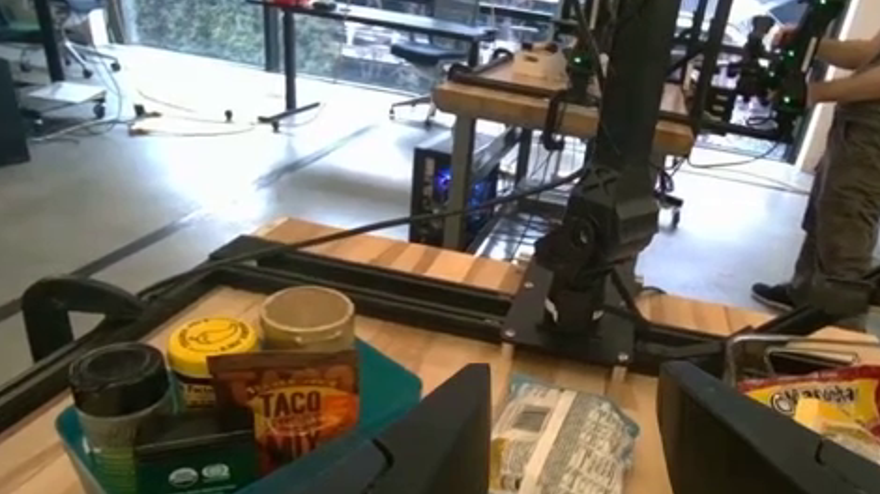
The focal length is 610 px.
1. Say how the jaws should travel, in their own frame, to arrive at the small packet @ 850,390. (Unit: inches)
Using the gripper's own axes, the move from the fingertips to the small packet @ 850,390 is 9.3 in to the right, 6.9 in down and 12.2 in forward.
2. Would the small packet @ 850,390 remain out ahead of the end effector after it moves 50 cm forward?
no
